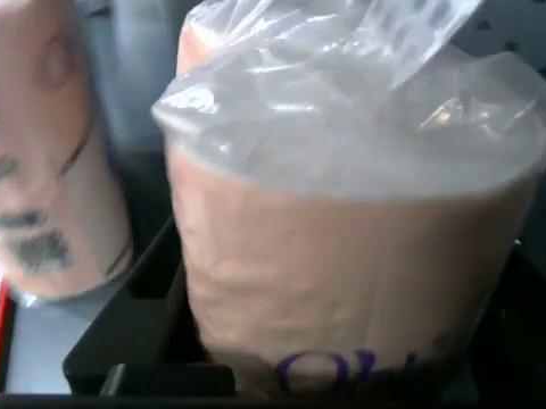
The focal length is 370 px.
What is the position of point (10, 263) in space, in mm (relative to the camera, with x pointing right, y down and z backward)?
(-144, 32, -213)

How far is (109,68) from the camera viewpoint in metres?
0.428

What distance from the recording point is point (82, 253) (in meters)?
0.225

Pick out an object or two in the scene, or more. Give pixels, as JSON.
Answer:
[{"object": "peach roll pack", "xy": [353, 284]}, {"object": "white roll pack", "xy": [23, 170]}]

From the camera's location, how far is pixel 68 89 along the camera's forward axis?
0.572ft

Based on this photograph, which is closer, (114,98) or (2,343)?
(2,343)

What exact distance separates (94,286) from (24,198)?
8.2cm

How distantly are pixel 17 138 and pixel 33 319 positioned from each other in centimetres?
12.7

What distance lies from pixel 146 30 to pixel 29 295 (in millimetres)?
375

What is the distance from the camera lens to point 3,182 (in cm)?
17.4

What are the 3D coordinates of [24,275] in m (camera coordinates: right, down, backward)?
(-0.143, 0.041, -0.223)

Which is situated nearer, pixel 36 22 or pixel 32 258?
pixel 36 22

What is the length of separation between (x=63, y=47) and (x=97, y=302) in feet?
0.501

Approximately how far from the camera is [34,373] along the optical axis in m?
0.218

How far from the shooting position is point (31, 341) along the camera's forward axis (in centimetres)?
22.9

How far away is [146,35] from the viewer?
0.480 metres

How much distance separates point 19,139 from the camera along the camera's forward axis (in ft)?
0.545
